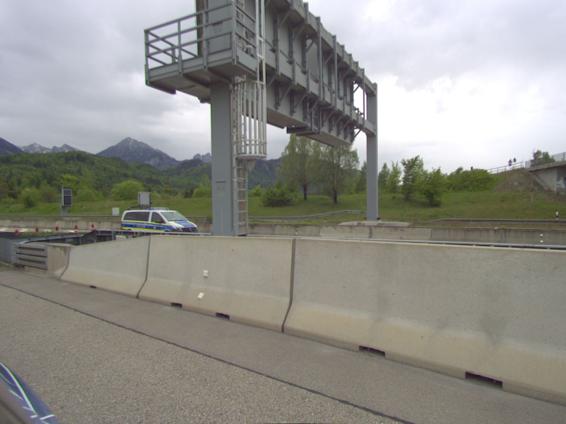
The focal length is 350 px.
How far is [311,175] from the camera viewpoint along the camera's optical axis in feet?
184

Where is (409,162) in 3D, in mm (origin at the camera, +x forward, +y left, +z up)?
(51123, -18652, 7156)

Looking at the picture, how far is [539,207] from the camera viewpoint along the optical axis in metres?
39.1

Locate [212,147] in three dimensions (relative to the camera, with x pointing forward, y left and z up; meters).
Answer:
(9.30, 1.84, 1.65)

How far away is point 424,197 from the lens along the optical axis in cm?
5311

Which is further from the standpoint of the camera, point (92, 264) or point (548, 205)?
point (548, 205)

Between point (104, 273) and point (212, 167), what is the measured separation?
347cm

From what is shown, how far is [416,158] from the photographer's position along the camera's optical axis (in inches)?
1994

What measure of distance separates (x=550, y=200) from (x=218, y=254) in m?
55.0

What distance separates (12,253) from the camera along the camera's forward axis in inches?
465

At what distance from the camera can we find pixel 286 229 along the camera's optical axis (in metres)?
24.5

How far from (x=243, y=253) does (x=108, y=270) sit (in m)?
4.04

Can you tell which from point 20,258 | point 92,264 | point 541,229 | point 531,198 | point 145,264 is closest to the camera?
point 145,264

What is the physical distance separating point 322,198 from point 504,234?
43.5 metres

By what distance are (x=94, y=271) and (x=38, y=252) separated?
3658 mm

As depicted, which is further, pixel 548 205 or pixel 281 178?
pixel 281 178

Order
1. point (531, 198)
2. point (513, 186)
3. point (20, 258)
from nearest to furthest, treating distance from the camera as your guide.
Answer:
1. point (20, 258)
2. point (531, 198)
3. point (513, 186)

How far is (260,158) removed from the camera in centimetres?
912

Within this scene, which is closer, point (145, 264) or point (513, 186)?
point (145, 264)

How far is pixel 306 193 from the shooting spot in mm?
56370

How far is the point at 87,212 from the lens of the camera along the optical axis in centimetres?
7055

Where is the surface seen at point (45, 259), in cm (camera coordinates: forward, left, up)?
(1004, 653, -126)

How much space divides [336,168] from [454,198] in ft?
61.4
